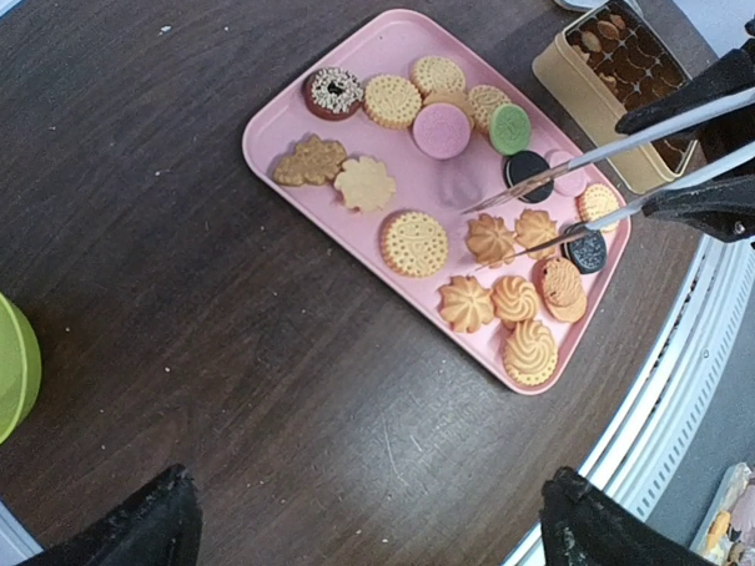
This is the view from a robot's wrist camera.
How far is the pink sandwich disc at (443, 130) displaced sideways from the gripper fingers, in centimetres?

5.6 right

how far do the fingers have to go forward to get to the pink sandwich disc at (443, 130)
(Unit: centimetres) Just the number.

26.9

What 3D move, in the hand's own frame, puts the fingertips on the pink tray at (437, 188), in centimetres?

5.1 right; 2.0 up; 25.5 forward

